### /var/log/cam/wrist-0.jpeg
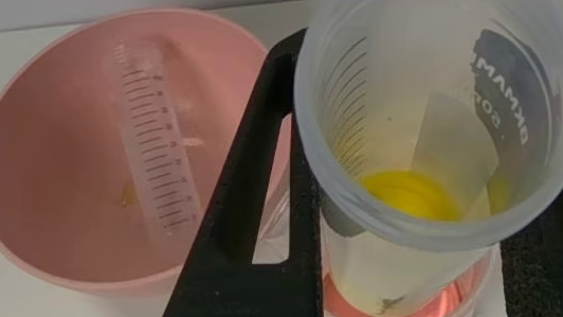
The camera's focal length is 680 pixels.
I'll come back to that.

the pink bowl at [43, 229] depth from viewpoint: 35.3 centimetres
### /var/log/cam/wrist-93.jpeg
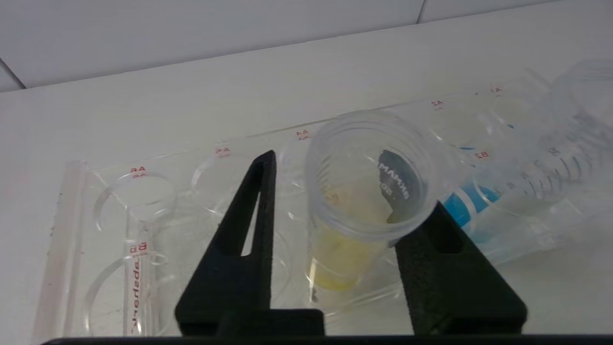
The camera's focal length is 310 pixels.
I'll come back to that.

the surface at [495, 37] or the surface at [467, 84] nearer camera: the surface at [467, 84]
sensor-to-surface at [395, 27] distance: 34.1 centimetres
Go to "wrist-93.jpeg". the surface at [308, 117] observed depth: 25.8 centimetres
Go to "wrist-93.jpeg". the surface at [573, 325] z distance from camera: 16.7 centimetres
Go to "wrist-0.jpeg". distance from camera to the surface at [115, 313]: 37.2 centimetres
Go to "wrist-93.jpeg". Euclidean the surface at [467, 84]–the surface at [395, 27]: 10.8 centimetres
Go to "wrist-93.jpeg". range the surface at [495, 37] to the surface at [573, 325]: 29.1 centimetres
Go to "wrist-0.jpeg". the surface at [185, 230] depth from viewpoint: 34.6 centimetres
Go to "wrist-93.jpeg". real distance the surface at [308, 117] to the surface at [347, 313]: 15.3 centimetres
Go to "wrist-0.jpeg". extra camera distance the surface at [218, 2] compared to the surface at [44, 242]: 10.0 centimetres
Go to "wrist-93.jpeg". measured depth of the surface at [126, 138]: 24.1 centimetres
